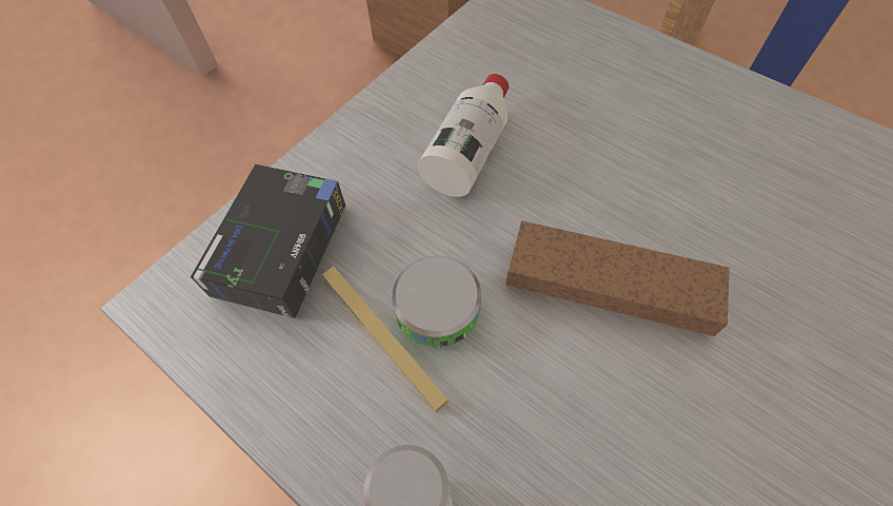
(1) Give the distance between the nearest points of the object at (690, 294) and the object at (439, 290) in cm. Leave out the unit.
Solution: 3.1
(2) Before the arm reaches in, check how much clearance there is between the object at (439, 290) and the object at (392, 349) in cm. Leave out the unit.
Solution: 1.1
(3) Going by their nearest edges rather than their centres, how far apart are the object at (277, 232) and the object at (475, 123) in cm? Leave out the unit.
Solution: 8.7
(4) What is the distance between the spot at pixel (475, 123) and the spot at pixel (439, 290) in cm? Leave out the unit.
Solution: 19.2
